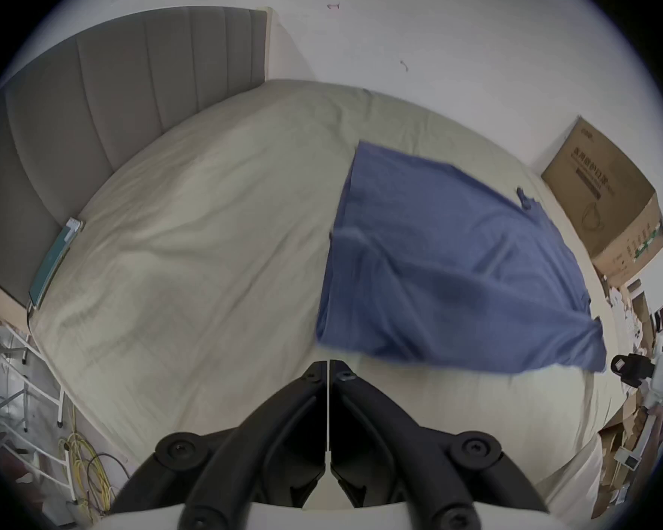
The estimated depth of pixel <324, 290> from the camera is 18 cm.
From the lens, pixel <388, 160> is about 33 cm away.
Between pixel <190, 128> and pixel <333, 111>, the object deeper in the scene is pixel <333, 111>.
